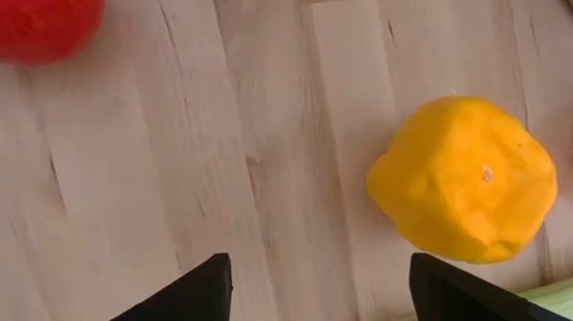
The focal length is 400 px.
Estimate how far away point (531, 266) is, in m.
0.258
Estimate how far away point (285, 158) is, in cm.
21.8
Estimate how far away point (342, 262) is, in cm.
22.8
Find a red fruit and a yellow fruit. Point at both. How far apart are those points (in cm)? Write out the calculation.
Red fruit: at (22, 22), depth: about 13.9 cm
Yellow fruit: at (463, 187), depth: about 15.9 cm
Difference in the image plane: about 17.6 cm
Depth difference = 15.9 - 13.9 = 2.0 cm
Straight-line distance = sqrt(difference in the image plane^2 + depth difference^2) = sqrt(17.6^2 + 2.0^2) = 17.7 cm
